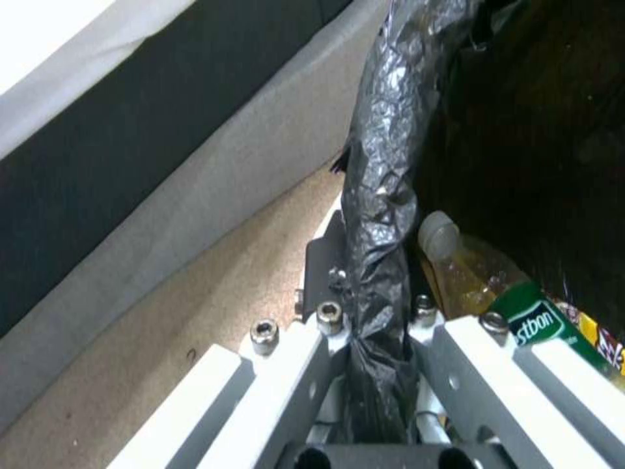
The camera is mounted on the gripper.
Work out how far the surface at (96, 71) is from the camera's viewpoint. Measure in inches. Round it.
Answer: about 12 in
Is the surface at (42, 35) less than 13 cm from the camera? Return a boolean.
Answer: false
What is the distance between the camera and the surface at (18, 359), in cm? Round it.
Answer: about 45 cm
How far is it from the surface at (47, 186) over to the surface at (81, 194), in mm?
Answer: about 32 mm
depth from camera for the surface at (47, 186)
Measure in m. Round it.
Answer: about 0.32 m
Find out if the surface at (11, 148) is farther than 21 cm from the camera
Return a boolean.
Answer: true
